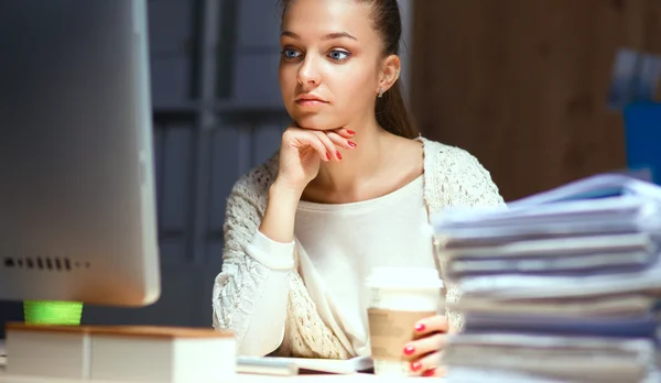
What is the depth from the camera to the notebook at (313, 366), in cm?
168.4
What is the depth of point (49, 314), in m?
1.770
